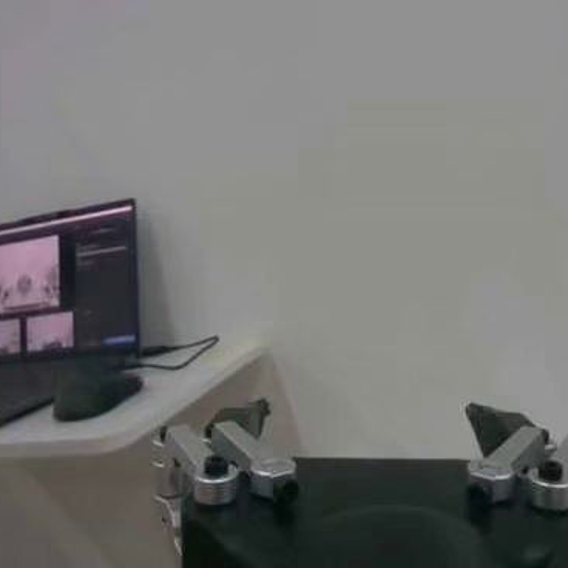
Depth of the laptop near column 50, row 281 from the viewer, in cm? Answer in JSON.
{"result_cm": 82.9}
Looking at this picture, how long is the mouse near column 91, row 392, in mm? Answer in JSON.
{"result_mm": 93}
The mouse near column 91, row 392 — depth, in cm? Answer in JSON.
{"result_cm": 54.0}
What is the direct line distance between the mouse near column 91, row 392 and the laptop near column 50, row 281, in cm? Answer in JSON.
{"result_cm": 38.1}
